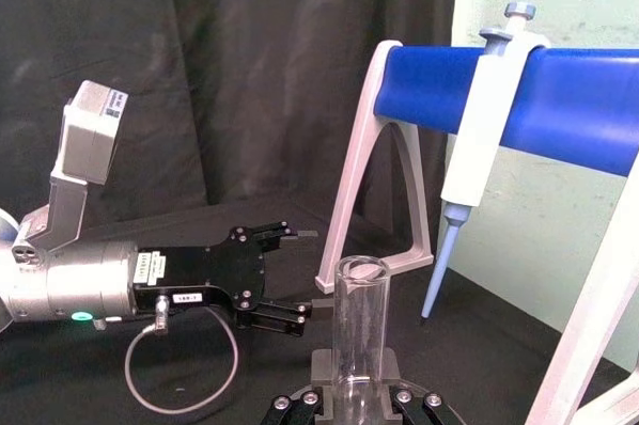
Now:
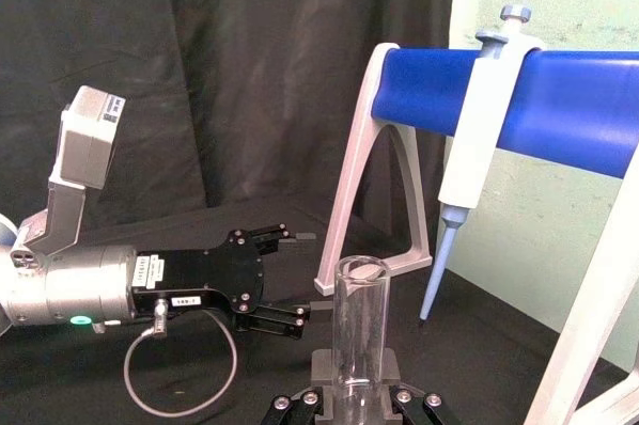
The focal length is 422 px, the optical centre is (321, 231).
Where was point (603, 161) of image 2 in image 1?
[607, 160]
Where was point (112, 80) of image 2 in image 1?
[114, 76]
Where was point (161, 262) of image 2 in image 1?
[163, 258]
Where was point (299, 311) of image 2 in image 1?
[301, 308]
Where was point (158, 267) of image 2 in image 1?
[160, 264]
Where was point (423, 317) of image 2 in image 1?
[425, 316]
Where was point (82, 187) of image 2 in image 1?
[84, 182]
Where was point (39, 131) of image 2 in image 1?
[40, 127]
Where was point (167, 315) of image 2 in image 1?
[168, 312]
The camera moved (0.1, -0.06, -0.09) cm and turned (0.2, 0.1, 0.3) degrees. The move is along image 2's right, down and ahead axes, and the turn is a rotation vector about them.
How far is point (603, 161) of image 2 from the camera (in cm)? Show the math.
In image 1: (607, 160)
Lens distortion: small
Without the rotation = (607, 160) rotated by (-0.2, -0.1, -0.3) degrees = (605, 160)
Disparity in x = 605 - 603 = 2 px, too small to triangulate
Depth ≈ 24.7 cm
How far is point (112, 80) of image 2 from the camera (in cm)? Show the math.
In image 1: (114, 76)
Lens distortion: small
Without the rotation = (114, 76) rotated by (-0.2, -0.1, -0.3) degrees = (113, 79)
Disparity in x = 113 - 112 = 1 px, too small to triangulate
Depth ≈ 60.4 cm
